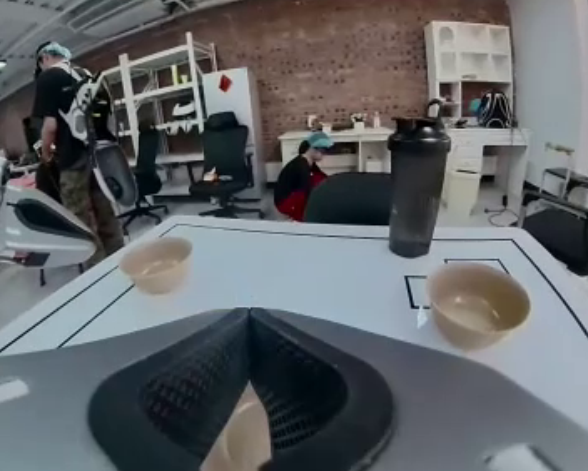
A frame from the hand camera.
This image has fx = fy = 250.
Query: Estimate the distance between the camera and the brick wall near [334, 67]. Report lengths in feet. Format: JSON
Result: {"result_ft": 8.6}
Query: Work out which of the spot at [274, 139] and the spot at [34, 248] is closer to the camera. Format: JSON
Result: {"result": "spot at [34, 248]"}
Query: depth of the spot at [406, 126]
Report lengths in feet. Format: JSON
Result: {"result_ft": 1.1}
